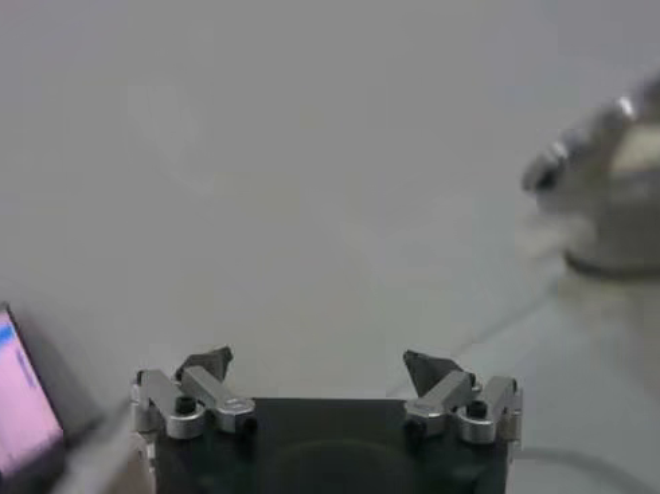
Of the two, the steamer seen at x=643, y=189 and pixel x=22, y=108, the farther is pixel x=22, y=108.
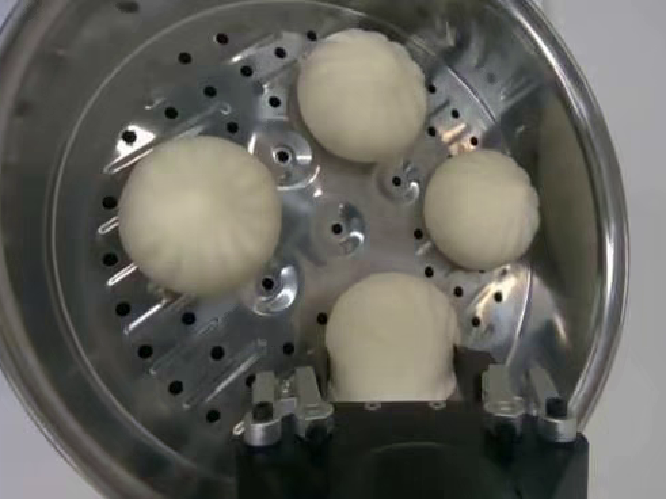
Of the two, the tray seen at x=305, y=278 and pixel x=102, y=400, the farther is the tray seen at x=305, y=278.
